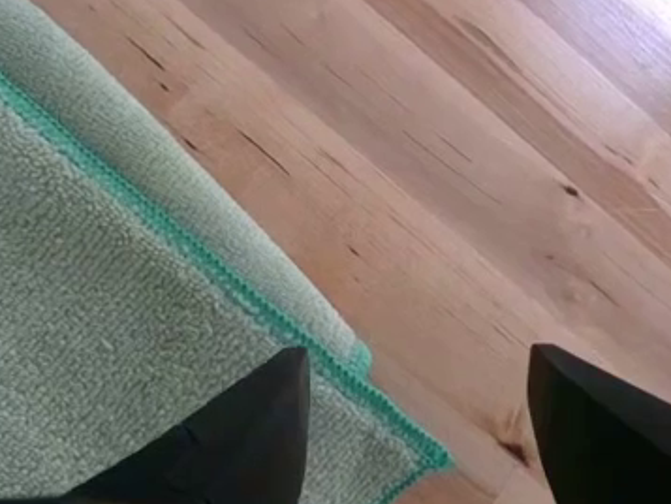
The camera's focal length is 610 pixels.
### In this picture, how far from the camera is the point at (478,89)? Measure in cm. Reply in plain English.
It's about 21.2 centimeters away.

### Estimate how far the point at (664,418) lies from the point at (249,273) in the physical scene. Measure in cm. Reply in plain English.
Around 12.7 centimeters.

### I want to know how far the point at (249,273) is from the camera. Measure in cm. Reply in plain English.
Somewhere near 18.0 centimeters.

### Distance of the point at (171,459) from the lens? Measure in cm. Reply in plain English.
About 6.5 centimeters.

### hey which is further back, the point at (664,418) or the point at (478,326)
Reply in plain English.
It's the point at (478,326).

